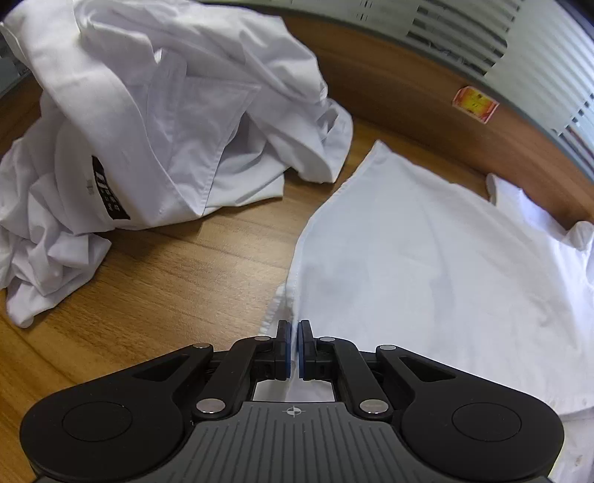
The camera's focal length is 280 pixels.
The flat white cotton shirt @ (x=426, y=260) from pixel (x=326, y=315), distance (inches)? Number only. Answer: 4.8
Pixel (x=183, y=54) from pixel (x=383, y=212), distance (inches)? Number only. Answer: 9.1
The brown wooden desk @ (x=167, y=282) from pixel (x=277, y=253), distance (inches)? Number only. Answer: 3.7
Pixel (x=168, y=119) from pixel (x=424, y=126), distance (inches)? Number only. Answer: 13.1
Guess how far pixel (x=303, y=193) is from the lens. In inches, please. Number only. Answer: 10.4
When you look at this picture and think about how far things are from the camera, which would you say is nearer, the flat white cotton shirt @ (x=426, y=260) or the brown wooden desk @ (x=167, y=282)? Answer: brown wooden desk
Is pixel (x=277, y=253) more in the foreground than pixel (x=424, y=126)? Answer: yep
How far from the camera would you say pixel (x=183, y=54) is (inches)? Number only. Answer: 6.2
